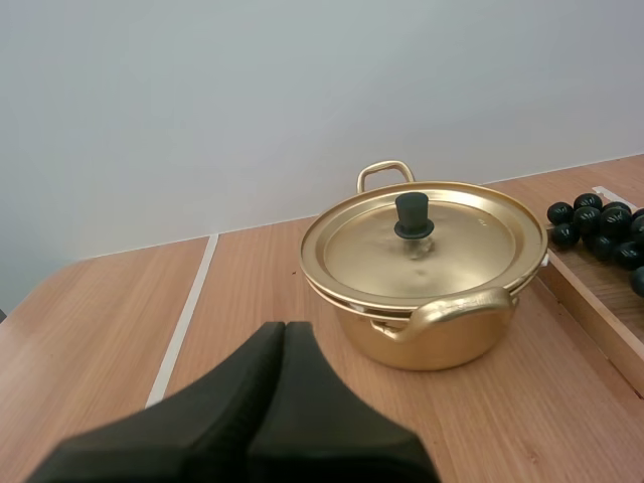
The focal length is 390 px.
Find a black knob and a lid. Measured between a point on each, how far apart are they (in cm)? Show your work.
Black knob: pixel (415, 225), depth ≈ 27.1 cm
Lid: pixel (453, 238), depth ≈ 26.8 cm
Difference across the image ≈ 2.7 cm
Depth difference = 27.1 - 26.8 = 0.3 cm
Total distance = √(difference across the image² + depth difference²) = √(2.7² + 0.3²) = 2.7 cm
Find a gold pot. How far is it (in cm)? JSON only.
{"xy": [424, 289], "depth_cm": 23.1}
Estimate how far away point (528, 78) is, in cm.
42.7
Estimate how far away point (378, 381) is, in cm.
26.9
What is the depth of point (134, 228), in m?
0.50
